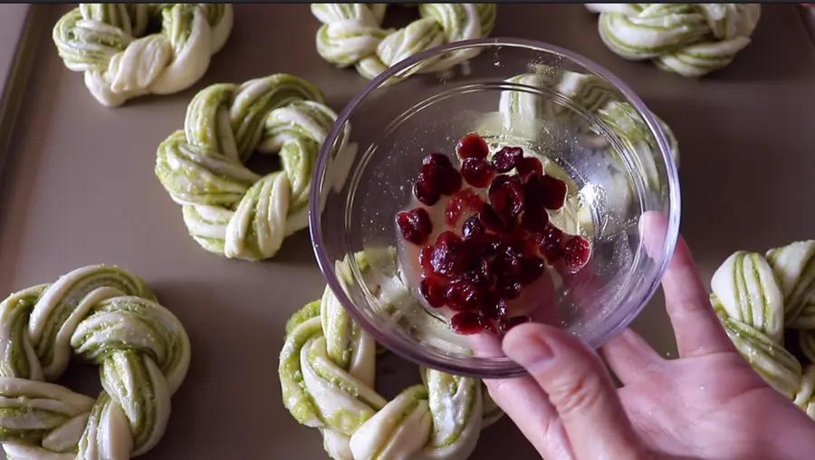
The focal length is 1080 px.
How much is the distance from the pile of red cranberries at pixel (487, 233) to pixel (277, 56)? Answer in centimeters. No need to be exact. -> around 17 cm
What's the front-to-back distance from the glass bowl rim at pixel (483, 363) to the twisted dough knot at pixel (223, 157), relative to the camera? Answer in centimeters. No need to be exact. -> around 9 cm
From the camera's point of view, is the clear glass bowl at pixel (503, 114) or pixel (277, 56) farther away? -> pixel (277, 56)
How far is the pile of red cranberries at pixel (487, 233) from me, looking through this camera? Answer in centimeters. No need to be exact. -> around 37 cm
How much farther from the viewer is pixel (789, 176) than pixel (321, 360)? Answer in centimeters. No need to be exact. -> around 7 cm
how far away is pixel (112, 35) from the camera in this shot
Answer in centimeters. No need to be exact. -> around 46 cm
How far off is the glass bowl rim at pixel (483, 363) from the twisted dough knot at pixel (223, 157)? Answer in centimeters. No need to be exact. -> around 15 cm
